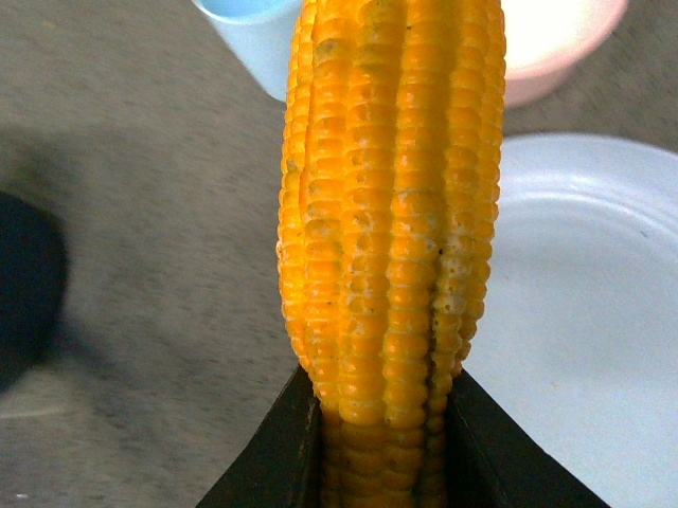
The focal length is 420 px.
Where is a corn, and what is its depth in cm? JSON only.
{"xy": [389, 193], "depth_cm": 7.4}
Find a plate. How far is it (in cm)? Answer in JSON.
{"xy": [575, 349], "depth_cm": 20.0}
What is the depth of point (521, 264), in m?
0.215
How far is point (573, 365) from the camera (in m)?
0.198
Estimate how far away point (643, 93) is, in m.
0.233
